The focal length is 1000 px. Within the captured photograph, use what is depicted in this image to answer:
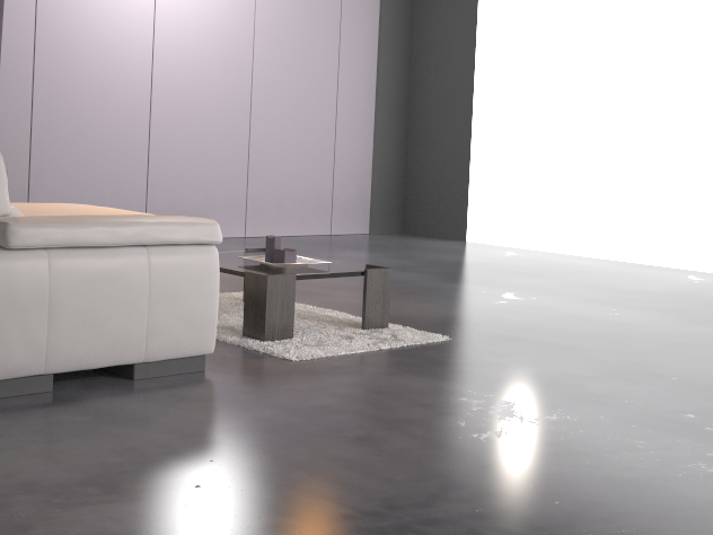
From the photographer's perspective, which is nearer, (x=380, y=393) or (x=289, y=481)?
(x=289, y=481)

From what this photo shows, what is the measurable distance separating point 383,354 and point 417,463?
137 cm

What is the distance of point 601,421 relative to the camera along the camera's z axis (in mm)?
3130

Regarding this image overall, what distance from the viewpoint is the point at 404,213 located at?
10115 millimetres

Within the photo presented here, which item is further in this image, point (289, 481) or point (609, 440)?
point (609, 440)

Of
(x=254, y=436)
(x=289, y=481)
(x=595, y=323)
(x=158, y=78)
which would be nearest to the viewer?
(x=289, y=481)

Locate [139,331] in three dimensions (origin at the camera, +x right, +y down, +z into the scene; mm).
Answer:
(-713, 207, 3318)

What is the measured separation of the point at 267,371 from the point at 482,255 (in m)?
4.82

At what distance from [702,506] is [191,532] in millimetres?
1188

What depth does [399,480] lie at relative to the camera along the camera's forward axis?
249 centimetres

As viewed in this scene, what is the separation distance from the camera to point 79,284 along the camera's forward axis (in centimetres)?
315

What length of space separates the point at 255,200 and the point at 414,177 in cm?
190

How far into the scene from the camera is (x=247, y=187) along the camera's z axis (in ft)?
28.7

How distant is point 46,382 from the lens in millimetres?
3158

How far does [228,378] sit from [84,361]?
503mm

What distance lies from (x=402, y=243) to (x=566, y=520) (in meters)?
6.77

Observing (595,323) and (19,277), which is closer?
(19,277)

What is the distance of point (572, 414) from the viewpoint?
3.20 m

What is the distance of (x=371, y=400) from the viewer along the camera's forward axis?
326 centimetres

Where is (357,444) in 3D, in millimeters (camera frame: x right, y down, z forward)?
(2, 476, 2770)

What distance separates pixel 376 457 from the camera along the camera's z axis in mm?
2658

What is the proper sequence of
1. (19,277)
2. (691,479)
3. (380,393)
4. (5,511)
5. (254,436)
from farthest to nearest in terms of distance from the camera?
(380,393)
(19,277)
(254,436)
(691,479)
(5,511)

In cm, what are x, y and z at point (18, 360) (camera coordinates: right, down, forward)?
(-102, 28, 305)
